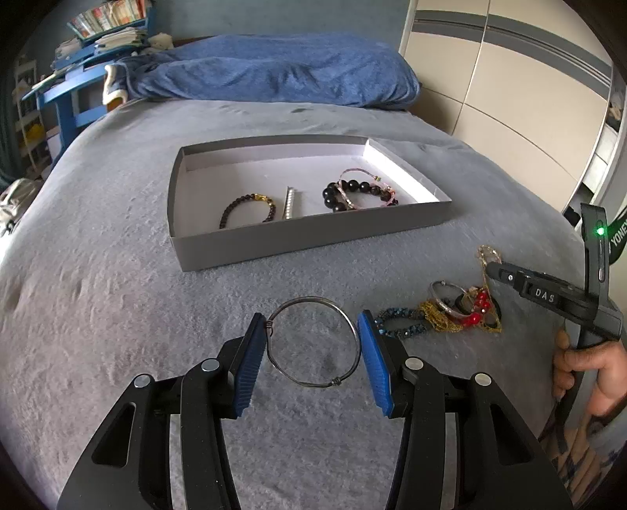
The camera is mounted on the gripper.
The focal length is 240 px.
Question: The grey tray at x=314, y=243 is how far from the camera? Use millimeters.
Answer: 201

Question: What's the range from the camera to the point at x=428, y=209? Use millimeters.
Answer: 235

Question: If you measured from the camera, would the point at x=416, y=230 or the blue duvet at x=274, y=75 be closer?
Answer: point at x=416, y=230

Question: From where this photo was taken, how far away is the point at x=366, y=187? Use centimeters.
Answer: 28.0

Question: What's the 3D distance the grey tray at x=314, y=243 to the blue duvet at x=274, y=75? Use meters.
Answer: 0.916

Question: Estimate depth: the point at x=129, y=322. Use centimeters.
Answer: 12.9

